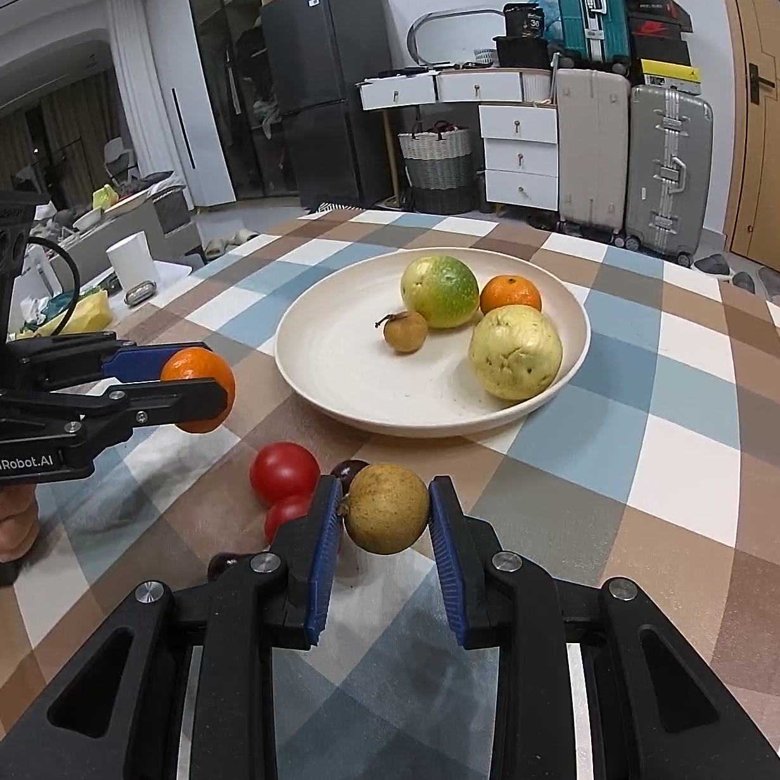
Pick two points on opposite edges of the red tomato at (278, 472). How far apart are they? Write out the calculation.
Physical span ≈ 3.2 cm
Edges: (249, 480), (318, 463)
Span in the image = √((318 − 249)² + (480 − 463)²) = 71 px
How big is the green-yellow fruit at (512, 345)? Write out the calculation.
Physical span ≈ 4.6 cm
Edges: (492, 309), (539, 393)
Span in the image = √((539 − 492)² + (393 − 309)²) = 96 px
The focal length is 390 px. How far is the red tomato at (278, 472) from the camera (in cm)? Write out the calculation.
Distance = focal length × physical span / span in the image = 390 × 3.2 / 71 = 17.6 cm
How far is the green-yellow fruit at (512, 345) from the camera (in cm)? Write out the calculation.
Distance = focal length × physical span / span in the image = 390 × 4.6 / 96 = 18.7 cm
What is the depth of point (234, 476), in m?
0.20
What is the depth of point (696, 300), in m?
0.26
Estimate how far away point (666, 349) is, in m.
0.22
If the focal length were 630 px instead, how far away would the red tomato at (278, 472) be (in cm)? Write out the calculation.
Distance = focal length × physical span / span in the image = 630 × 3.2 / 71 = 28.4 cm
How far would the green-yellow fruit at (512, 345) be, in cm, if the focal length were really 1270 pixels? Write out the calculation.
Distance = focal length × physical span / span in the image = 1270 × 4.6 / 96 = 60.9 cm
